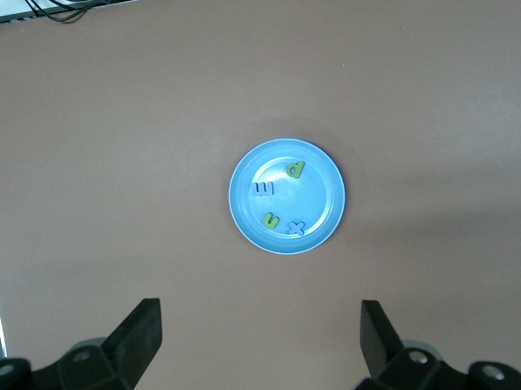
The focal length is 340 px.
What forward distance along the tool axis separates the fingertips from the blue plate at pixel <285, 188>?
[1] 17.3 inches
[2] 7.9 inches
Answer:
[1] 17.3 inches
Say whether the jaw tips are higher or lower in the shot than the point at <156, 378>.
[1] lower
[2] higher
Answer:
[2] higher
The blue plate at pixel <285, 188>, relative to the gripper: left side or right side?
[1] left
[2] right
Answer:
[2] right
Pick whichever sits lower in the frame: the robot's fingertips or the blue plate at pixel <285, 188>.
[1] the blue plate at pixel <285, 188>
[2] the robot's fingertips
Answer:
[2] the robot's fingertips
